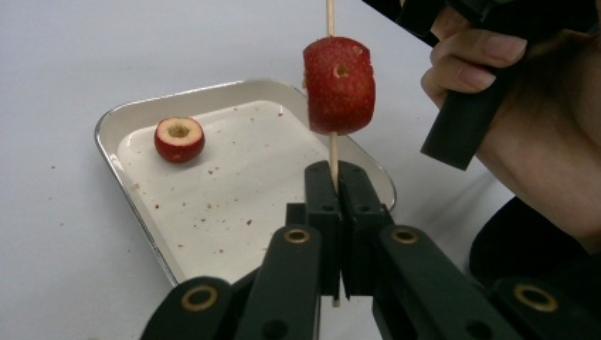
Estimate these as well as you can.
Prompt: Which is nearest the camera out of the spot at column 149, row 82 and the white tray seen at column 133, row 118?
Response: the white tray seen at column 133, row 118

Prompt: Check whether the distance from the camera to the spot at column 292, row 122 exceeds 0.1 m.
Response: Yes

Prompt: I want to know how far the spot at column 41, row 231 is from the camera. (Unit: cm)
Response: Estimated at 15 cm.

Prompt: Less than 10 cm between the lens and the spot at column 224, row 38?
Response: No

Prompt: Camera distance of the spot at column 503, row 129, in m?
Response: I'd say 0.15 m.

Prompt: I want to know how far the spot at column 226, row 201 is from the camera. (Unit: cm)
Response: It's roughly 18 cm from the lens.

